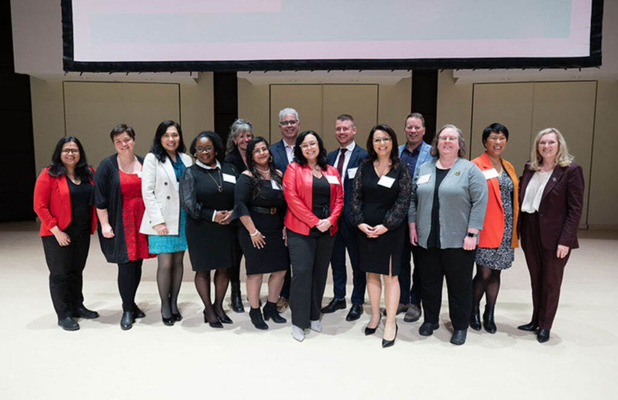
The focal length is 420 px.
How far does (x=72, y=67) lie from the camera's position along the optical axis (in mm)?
4449

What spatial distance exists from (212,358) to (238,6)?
11.1 ft

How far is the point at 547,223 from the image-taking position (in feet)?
9.97

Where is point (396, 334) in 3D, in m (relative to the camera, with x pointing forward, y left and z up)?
(3.24, -0.67, -1.03)

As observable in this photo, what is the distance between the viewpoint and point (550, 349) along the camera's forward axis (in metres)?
3.03

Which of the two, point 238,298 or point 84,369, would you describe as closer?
point 84,369

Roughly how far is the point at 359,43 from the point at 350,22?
22 centimetres

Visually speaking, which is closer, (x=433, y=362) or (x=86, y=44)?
(x=433, y=362)

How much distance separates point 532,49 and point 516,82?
3867 millimetres

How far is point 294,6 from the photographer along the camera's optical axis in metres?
4.28

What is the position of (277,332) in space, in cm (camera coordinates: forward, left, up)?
(328, 25, -102)

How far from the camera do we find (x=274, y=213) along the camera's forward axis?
324 cm

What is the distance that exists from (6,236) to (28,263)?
2152 mm

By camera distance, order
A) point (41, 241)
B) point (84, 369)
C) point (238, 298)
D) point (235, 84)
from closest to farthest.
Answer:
point (84, 369) < point (238, 298) < point (41, 241) < point (235, 84)

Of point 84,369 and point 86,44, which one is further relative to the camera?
point 86,44

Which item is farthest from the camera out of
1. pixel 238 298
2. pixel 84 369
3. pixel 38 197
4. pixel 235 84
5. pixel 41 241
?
pixel 235 84

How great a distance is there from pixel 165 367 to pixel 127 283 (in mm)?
924

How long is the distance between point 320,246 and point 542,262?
1.67 m

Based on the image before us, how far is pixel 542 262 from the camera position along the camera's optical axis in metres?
3.17

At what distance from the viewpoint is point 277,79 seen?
7348 mm

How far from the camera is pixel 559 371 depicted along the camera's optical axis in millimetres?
2689

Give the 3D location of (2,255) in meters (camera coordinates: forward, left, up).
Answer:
(5.55, 4.03, -0.73)

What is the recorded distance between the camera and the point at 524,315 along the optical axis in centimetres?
367
